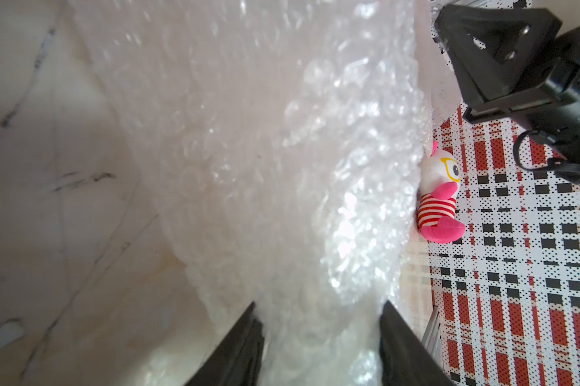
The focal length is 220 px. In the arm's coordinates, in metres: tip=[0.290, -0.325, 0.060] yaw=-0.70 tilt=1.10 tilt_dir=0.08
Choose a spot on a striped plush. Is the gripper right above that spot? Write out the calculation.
Striped plush: at (439, 194)
Spot straight below the gripper: (247, 295)
Error right in the picture ≈ 0.404 m
Error up in the picture ≈ 0.106 m
Picture right, in the arm's axes = (cos(yaw), sin(yaw)) = (cos(-0.70), sin(-0.70)) = (0.765, -0.644)
Picture up, in the arm's axes = (-sin(yaw), cos(yaw)) = (0.644, 0.765)
Move = error right × picture right + error up × picture up = 0.404 × (0.765, -0.644) + 0.106 × (0.644, 0.765) = (0.377, -0.179) m
Goal = tip + move = (0.290, -0.325) + (0.377, -0.179) = (0.667, -0.504) m
Distance to move = √(0.377² + (-0.179)²) = 0.417 m
Lined up (within 0.02 m)? 0.417 ≥ 0.02, so no
